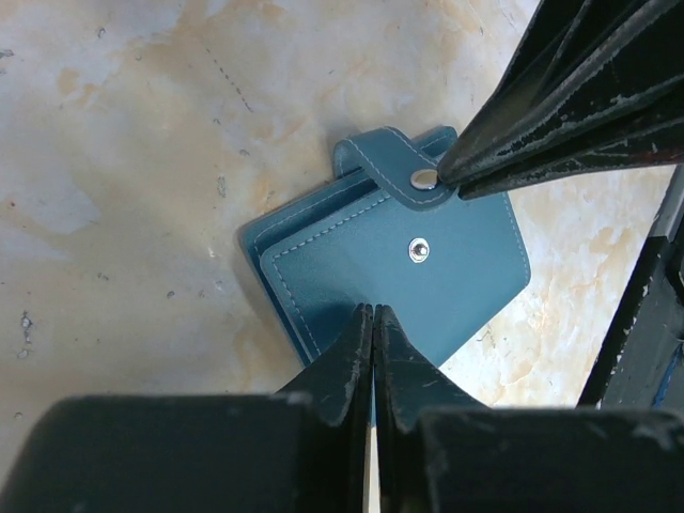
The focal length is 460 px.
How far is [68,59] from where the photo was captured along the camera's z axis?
0.120 metres

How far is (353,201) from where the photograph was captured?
0.157 m

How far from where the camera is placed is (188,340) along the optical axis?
0.449 ft

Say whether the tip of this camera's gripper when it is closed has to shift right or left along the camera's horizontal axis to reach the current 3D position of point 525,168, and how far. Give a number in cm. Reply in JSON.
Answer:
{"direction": "right", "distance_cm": 3.6}

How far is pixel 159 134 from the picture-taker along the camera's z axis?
0.132 meters

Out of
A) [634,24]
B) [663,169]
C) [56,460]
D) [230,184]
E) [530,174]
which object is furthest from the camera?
[663,169]

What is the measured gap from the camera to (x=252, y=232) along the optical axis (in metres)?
0.145

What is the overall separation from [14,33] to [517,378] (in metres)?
0.227

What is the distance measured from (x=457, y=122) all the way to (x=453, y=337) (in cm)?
9.2

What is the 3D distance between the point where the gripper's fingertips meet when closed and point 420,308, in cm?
2.7

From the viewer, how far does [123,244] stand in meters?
0.127

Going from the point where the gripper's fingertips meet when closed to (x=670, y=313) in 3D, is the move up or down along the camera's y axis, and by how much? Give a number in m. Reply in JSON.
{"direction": "down", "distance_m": 0.022}

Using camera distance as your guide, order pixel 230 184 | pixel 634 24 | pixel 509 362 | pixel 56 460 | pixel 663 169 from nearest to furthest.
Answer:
pixel 56 460
pixel 634 24
pixel 230 184
pixel 509 362
pixel 663 169

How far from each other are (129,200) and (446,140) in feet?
0.403

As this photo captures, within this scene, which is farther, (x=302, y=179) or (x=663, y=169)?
(x=663, y=169)

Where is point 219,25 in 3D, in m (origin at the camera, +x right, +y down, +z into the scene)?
(-0.037, -0.070, 0.141)

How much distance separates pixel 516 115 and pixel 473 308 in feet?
0.294

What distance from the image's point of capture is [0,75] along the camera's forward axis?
113 millimetres

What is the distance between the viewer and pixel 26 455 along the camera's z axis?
3.3cm

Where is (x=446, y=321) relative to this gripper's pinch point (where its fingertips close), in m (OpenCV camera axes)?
(0.030, 0.005, 0.026)

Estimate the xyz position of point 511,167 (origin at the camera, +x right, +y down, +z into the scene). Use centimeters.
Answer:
(4.4, -2.3, 11.7)

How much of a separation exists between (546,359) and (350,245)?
5.67 inches

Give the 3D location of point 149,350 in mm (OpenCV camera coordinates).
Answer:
(-53, 26, 131)

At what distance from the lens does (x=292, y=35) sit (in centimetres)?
15.4

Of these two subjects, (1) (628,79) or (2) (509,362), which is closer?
(1) (628,79)

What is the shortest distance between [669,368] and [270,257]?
12.21 inches

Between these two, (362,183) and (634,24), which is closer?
(634,24)
